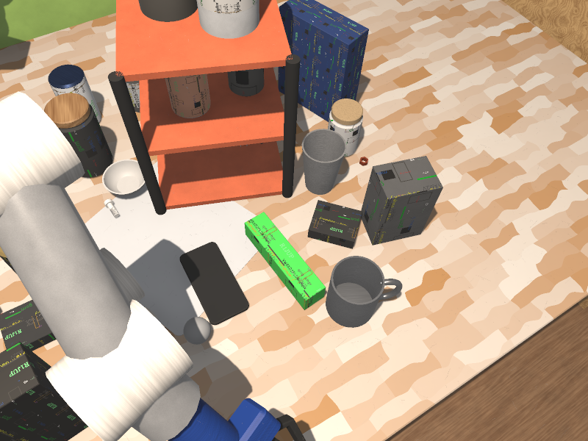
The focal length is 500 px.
Input: Please report the distance between the lens and the box at x=284, y=261. (Unit: centimeters) Just the number.
Output: 83.6
Input: Tell me how far into the scene the jar at x=81, y=131 sits, measured from the camera. (Unit: centimeters) Just the number.
Output: 86.6
Input: what is distance between the cup at x=323, y=151 and the jar at x=81, y=131
(Unit: centimeters) Just the number.
Output: 43.3
Input: Report the depth value at the mug at x=358, y=288. (Unit: centimeters) Just the number.
Output: 85.6
